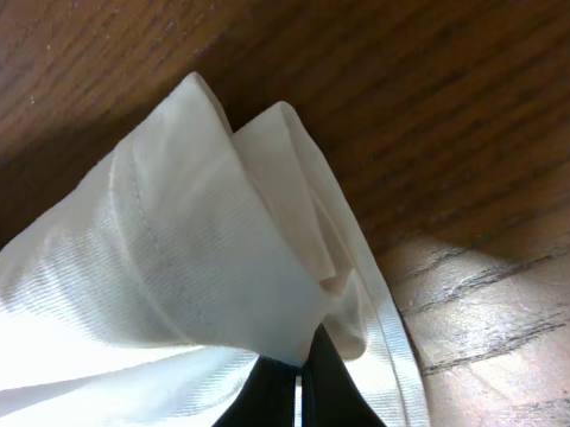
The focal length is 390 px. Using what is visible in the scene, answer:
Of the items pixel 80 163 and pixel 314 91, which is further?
pixel 80 163

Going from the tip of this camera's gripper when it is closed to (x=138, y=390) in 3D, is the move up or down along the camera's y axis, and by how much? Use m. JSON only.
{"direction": "down", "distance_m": 0.020}

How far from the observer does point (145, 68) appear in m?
0.089

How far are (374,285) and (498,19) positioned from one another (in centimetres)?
5.8

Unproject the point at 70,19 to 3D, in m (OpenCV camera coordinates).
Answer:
(-0.050, -0.045, 0.090)

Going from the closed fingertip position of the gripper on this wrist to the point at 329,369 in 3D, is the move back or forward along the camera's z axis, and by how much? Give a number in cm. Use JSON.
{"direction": "back", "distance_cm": 2.6}

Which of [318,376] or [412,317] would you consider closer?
[318,376]

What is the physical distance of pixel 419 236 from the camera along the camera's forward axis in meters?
0.084

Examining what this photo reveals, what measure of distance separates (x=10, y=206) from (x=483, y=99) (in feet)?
0.436

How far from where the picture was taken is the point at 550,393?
8.7 cm

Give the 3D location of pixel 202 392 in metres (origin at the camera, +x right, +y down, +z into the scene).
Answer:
(-0.024, 0.052, 0.113)

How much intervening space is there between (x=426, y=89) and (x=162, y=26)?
5.8cm

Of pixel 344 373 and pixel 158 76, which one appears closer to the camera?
pixel 344 373

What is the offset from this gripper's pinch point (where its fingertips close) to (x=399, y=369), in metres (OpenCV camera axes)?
(0.026, 0.005, 0.001)

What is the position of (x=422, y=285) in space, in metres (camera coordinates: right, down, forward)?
(0.032, 0.017, 0.088)

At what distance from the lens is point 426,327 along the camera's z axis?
0.299 feet

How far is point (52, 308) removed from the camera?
91mm

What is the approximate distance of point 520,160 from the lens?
72 mm

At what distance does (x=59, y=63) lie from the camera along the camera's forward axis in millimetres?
96

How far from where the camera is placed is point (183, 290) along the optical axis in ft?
0.264

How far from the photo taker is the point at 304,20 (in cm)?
7.5

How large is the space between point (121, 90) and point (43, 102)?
0.025m

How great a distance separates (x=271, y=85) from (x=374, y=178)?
29mm

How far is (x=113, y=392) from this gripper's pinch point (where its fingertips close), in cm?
6.5
